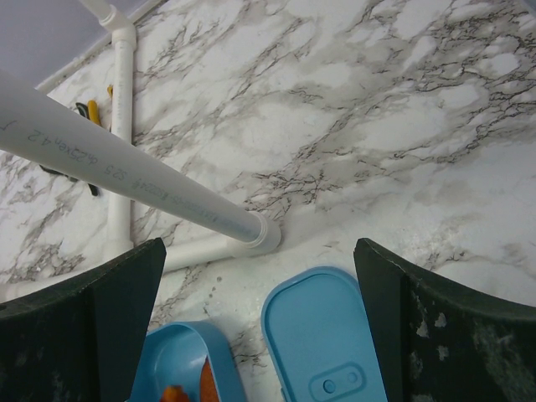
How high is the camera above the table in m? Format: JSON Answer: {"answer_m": 0.305}
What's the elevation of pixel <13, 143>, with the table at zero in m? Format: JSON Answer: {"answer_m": 0.245}
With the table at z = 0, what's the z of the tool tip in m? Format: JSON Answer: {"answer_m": 0.170}
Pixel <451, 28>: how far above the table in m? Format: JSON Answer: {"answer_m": 0.000}
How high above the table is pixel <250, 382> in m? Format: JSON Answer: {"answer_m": 0.000}
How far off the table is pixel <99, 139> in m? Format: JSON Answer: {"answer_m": 0.219}
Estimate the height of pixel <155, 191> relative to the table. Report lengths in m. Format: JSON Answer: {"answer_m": 0.179}
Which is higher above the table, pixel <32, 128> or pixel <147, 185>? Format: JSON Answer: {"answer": "pixel <32, 128>"}
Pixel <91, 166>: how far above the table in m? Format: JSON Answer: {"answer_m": 0.218}
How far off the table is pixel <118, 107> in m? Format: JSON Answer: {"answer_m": 0.026}
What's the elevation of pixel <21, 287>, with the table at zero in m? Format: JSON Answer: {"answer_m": 0.027}
